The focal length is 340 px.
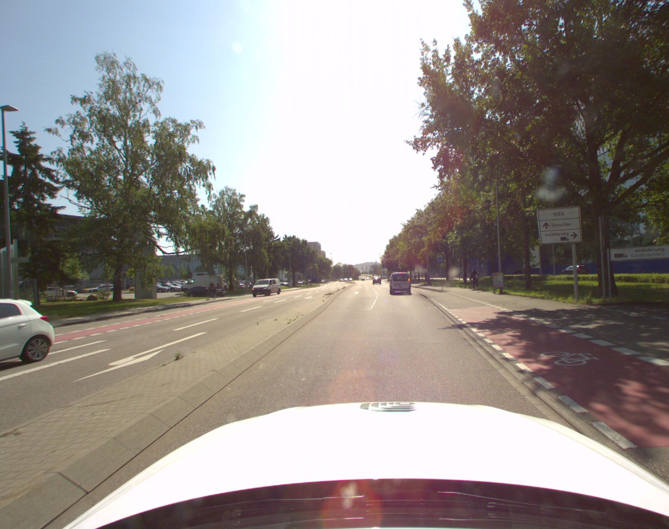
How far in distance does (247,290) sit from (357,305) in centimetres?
4181

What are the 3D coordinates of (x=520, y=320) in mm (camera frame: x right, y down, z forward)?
(5400, 1588, 9008)

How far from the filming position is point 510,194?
1358cm

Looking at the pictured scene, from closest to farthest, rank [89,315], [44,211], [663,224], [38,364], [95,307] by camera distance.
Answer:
[38,364] → [663,224] → [89,315] → [95,307] → [44,211]

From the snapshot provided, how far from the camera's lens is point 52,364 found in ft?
25.8

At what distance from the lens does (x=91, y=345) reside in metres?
10.4

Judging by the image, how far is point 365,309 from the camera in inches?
608

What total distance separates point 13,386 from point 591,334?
10509 mm

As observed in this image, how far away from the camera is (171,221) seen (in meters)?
30.4

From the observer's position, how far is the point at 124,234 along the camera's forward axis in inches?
1182

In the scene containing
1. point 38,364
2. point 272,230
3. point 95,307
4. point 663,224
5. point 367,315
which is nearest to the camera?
point 38,364

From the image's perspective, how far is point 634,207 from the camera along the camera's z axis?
49.1 ft

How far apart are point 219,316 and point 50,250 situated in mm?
22044

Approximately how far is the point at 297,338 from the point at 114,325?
1161 centimetres

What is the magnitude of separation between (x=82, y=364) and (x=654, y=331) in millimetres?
11622

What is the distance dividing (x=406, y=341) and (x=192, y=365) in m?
4.27

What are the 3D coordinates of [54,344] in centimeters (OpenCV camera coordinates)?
(-653, 190, 909)

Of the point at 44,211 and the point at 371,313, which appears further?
the point at 44,211

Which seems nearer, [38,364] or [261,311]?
[38,364]

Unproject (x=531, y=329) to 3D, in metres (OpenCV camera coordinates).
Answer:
(4.88, 1.57, 7.65)

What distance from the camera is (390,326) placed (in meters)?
9.72

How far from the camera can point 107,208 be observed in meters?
30.8

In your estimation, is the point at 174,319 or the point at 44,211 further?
the point at 44,211
